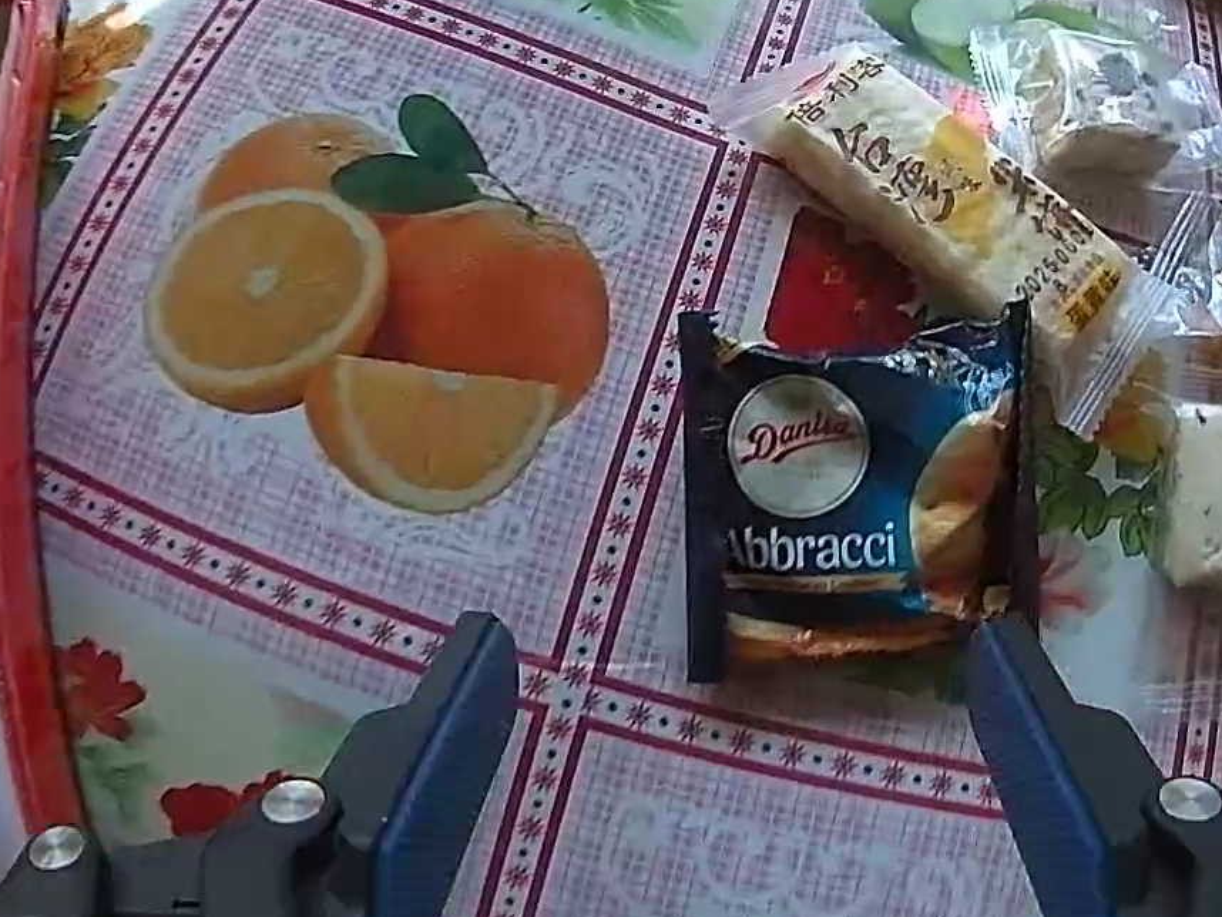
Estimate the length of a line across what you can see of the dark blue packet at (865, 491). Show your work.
Physical size ≈ 6.0 cm
Opposite edges: (685, 498), (1032, 486)
Size in pixels = √((1032 − 685)² + (498 − 486)²) = 347 px
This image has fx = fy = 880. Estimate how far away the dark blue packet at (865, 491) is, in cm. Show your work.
Distance from the camera = focal length × physical size / size in pixels = 880 × 6.0 / 347 = 15.2 cm
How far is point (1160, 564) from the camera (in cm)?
15.5
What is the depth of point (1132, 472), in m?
0.169
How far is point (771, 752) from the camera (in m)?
0.143
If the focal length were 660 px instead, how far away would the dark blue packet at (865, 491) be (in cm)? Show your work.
Distance from the camera = focal length × physical size / size in pixels = 660 × 6.0 / 347 = 11.4 cm
